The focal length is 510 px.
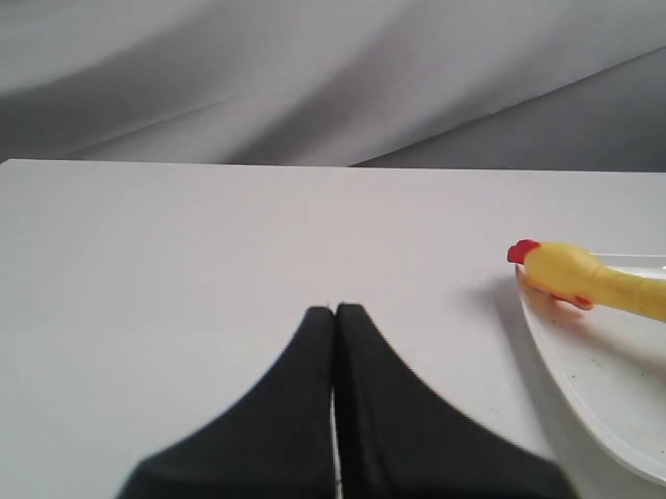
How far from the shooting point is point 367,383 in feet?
0.27

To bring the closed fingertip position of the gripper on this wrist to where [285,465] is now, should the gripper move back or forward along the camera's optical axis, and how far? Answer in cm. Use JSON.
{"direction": "back", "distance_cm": 6.4}

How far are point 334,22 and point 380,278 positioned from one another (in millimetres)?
414

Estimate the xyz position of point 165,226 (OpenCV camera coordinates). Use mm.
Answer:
(-175, 0, 545)

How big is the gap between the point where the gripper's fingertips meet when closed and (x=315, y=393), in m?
0.04

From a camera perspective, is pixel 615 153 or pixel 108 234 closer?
pixel 108 234

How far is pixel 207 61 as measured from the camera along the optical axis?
0.73 meters

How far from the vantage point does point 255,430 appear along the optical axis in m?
0.07

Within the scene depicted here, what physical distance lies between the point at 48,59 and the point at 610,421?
2.596ft

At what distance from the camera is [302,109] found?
0.77m

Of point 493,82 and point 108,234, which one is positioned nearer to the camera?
point 108,234

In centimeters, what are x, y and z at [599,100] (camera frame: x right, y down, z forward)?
(40.1, -18.9, 77.3)

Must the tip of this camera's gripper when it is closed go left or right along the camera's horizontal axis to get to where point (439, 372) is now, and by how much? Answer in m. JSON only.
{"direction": "right", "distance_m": 0.075}

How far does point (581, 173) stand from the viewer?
0.64 meters

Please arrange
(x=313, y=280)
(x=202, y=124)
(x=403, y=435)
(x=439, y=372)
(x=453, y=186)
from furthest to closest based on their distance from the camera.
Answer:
(x=202, y=124) > (x=453, y=186) > (x=313, y=280) > (x=439, y=372) > (x=403, y=435)

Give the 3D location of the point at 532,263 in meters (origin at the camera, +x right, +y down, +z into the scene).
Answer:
(0.163, 0.030, 0.417)

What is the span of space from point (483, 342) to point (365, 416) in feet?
1.12

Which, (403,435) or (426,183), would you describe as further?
(426,183)

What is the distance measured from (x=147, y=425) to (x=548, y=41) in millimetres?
700

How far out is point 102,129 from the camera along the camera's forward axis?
2.577 ft

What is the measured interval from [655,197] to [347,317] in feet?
1.96

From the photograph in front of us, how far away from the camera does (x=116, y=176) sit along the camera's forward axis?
0.66 meters

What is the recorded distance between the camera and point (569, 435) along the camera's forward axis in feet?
1.04

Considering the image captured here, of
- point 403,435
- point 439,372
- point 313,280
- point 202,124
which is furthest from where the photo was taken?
point 202,124

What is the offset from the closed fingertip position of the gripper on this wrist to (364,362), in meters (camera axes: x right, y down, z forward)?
(0.004, -0.008, -0.031)

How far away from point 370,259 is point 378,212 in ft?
0.30

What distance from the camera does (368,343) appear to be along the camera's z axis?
0.314 ft
